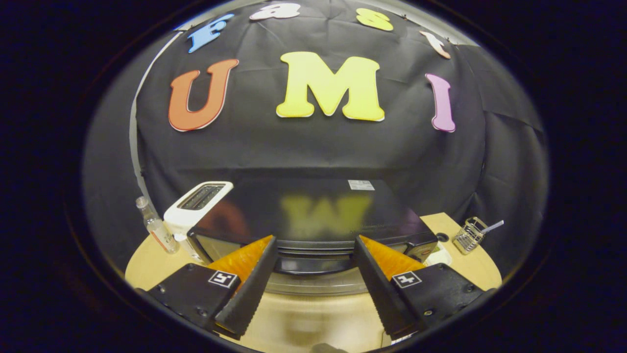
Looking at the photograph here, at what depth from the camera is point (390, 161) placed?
0.51 m

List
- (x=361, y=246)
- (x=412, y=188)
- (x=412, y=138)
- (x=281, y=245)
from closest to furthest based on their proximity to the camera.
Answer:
(x=361, y=246) < (x=281, y=245) < (x=412, y=138) < (x=412, y=188)

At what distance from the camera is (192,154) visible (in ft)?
1.37

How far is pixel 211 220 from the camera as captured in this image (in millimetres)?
172

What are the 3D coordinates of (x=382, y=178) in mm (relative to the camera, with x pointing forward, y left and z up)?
(522, -227, 5)

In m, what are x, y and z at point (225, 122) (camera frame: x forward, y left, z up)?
(0.413, 0.301, 0.212)

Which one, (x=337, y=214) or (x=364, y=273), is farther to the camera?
(x=337, y=214)

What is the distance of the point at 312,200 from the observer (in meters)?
0.25

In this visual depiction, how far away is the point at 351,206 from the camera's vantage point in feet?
0.76

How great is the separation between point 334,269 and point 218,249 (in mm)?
145

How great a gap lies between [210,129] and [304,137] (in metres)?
0.33

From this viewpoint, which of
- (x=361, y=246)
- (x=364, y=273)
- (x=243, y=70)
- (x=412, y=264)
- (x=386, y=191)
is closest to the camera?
(x=412, y=264)

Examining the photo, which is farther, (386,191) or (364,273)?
(386,191)

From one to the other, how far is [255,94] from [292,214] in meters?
0.45

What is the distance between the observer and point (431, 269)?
0.200ft

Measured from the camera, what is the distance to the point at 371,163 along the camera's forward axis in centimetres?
50.2

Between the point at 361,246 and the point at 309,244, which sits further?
the point at 309,244

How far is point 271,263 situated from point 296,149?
40.3cm

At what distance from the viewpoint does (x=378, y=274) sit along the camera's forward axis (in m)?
0.08

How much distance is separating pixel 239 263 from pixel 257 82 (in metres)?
0.55

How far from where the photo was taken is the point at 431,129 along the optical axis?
473mm

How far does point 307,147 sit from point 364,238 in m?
0.38

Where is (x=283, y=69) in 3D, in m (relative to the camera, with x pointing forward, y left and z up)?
(0.389, 0.114, 0.421)
